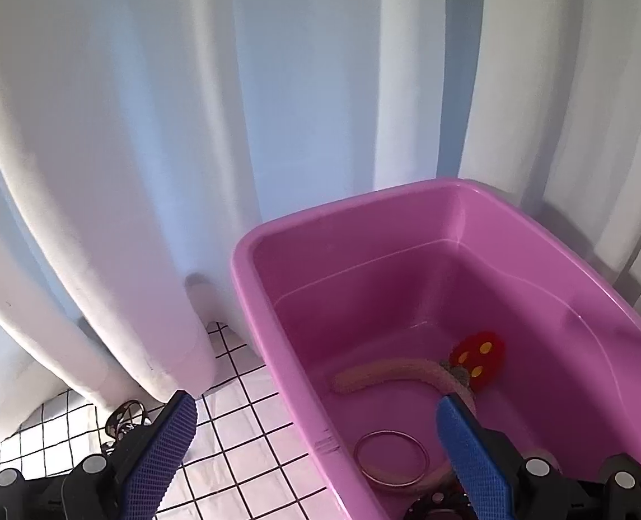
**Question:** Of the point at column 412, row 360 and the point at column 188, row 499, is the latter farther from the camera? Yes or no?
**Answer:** no

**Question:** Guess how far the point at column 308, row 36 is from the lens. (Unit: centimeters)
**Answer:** 23.3

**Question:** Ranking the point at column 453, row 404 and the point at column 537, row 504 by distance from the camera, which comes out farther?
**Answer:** point at column 453, row 404

